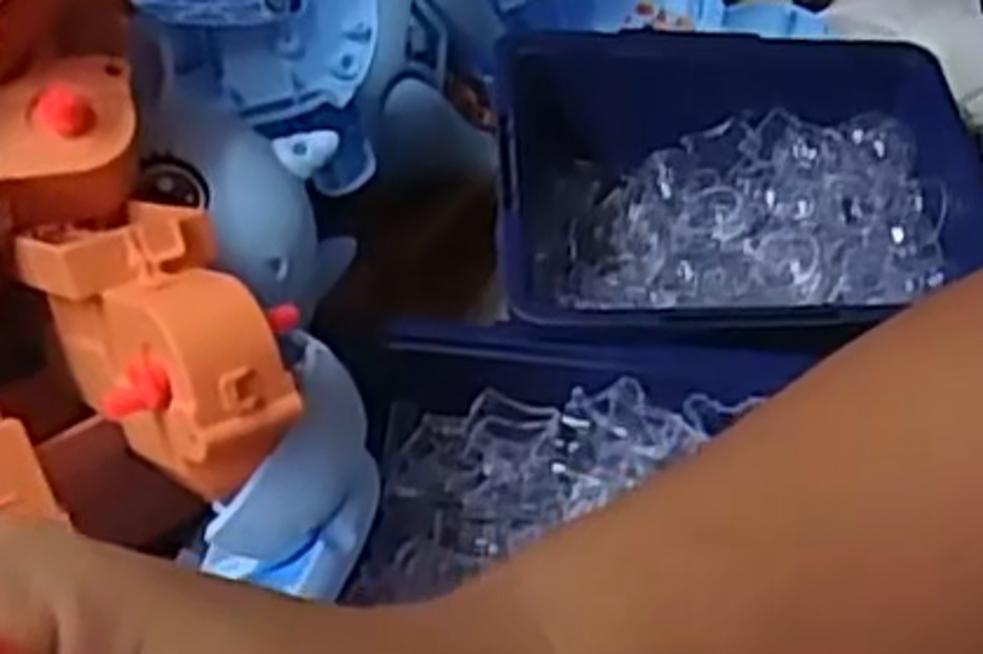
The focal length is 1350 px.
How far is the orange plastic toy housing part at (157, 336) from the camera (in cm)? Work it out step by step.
Edges: (72, 230), (223, 503)
Actual span ≈ 6.7 cm
Apparent span = √((223 - 72)² + (503 - 230)²) = 312 px
Distance = focal length × actual span / apparent span = 1350 × 6.7 / 312 = 29.0 cm
